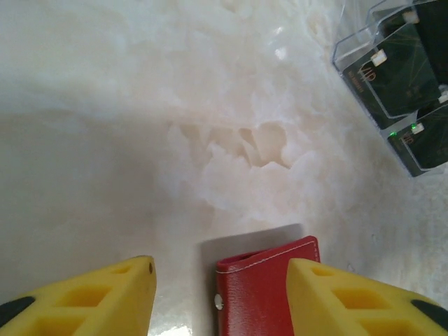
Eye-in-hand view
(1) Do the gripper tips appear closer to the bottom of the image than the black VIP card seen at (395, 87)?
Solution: Yes.
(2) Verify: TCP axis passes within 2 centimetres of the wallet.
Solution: no
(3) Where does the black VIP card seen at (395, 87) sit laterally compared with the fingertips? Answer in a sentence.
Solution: It's 14.7 centimetres right.
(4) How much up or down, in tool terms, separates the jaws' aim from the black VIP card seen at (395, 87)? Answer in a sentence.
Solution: Nudge it 3.4 centimetres up.
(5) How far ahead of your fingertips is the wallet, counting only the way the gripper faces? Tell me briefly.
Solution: Estimated 1.6 centimetres.
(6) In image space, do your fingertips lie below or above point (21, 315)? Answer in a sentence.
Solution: The fingertips appear above point (21, 315) in the shot.
